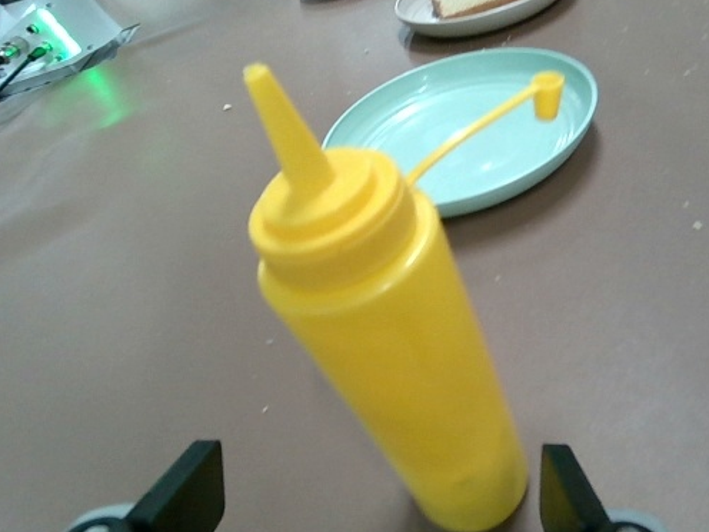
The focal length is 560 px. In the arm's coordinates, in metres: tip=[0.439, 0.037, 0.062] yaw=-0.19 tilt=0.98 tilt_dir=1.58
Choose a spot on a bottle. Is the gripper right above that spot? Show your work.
Bottle: pixel (379, 338)
Where the gripper would land: (387, 456)
Gap right in the picture ≈ 0.016 m
Gap up in the picture ≈ 0.000 m
Picture right, in the arm's axes = (cos(yaw), sin(yaw)) = (cos(-0.19), sin(-0.19)) = (0.982, -0.189)
Picture up, in the arm's axes = (-sin(yaw), cos(yaw)) = (0.189, 0.982)
Move = gap right × picture right + gap up × picture up = 0.016 × (0.982, -0.189) + 0.000 × (0.189, 0.982) = (0.016, -0.003) m
New position = tip + move = (0.439, 0.037) + (0.016, -0.003) = (0.455, 0.034) m
Length of the move = √(0.016² + (-0.003)²) = 0.016 m
Lined up (within 0.02 m)? 0.016 < 0.02, so yes
